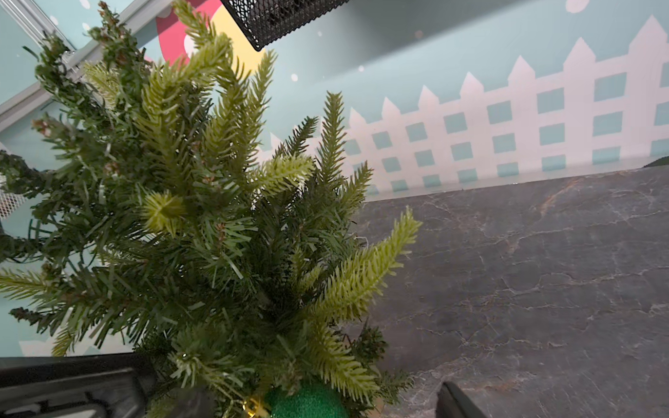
Estimate how far from the lens the spot at column 108, row 292 is.
6.6 inches
Compute the depth of the spot at column 621, row 269 in camera coordinates.
14.0 inches
Tell me the distance from the viewpoint to the spot at column 473, row 217.
19.3 inches
Measured from the camera, is the spot at column 243, row 122 farther than the spot at column 119, row 48? Write 1 for yes and 0 for no.
1
What's the distance from my viewpoint to the spot at column 497, row 357?
13.8 inches
Less than 8 inches from the camera: is that where the spot at column 590, row 193 is? Write 1 for yes and 0 for no.
0
